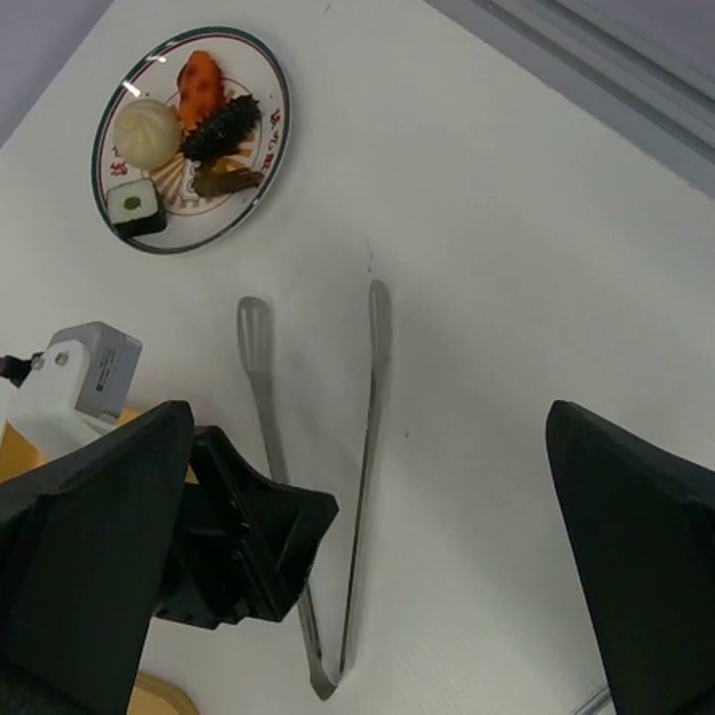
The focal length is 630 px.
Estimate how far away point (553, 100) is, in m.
0.43
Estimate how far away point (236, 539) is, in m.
0.28
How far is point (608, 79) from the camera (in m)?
0.42
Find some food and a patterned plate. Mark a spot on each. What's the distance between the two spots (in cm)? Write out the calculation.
Food: at (148, 129), depth ~ 51.7 cm
Patterned plate: at (198, 220), depth ~ 51.8 cm
Gap across the image ~ 8.6 cm
Depth gap = 51.8 - 51.7 = 0.1 cm
Total distance = sqrt(gap across the image**2 + depth gap**2) = sqrt(8.6**2 + 0.1**2) = 8.6 cm
